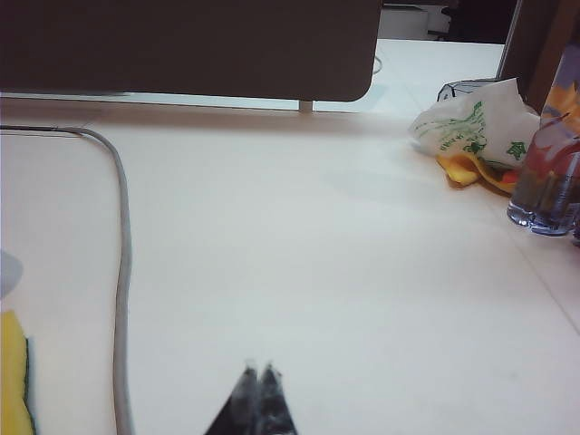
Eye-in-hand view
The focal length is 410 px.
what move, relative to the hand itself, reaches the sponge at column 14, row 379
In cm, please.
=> Left by 14.0 cm / down by 10.4 cm / forward by 7.4 cm.
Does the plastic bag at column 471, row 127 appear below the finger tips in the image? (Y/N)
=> N.
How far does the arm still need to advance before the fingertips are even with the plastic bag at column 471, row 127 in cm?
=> Approx. 38.8 cm.
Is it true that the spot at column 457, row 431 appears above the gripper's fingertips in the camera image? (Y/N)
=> N.
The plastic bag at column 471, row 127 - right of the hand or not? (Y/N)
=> Y.
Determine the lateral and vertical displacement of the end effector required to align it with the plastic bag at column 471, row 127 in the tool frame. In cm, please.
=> Right by 19.8 cm / down by 7.5 cm.
